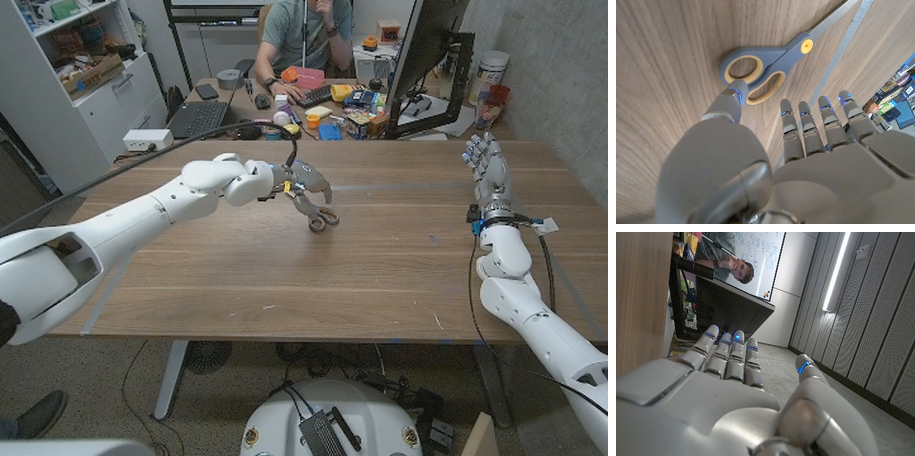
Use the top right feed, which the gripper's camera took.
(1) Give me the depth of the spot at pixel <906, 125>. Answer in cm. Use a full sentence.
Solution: In this image, the depth of the spot at pixel <906, 125> is roughly 101.5 cm.
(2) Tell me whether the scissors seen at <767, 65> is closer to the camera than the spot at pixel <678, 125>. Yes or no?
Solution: yes
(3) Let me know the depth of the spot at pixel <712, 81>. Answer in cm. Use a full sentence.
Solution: The camera is separated from the spot at pixel <712, 81> by 17.1 cm.
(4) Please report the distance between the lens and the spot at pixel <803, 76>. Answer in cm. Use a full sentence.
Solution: In this image, the depth of the spot at pixel <803, 76> is roughly 22.1 cm.
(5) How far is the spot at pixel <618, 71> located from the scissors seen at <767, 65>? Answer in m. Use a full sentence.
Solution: The spot at pixel <618, 71> and the scissors seen at <767, 65> are 0.132 m apart.
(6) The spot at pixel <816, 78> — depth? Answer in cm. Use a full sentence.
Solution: The distance from the camera to the spot at pixel <816, 78> is 23.6 cm.
